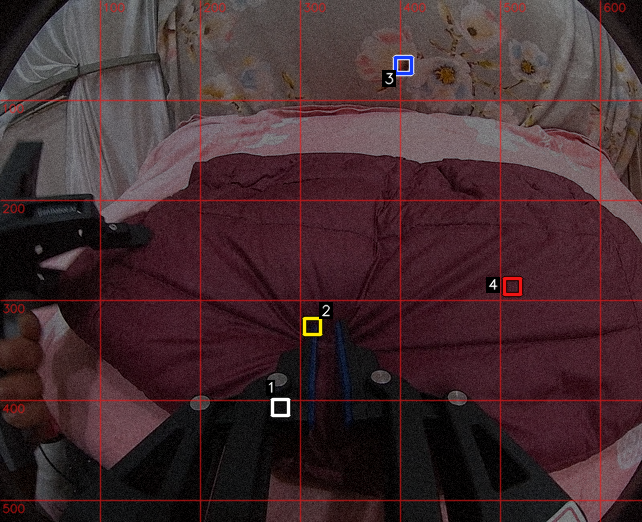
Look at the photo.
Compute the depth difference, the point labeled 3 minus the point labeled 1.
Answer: I'd say 0.433 m.
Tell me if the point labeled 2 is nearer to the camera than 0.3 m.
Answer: Yes
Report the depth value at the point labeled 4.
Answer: Maybe 0.102 m.
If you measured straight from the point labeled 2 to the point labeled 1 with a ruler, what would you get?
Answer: About 0.048 m apart.
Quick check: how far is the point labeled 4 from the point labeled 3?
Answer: Looks like 0.723 m.
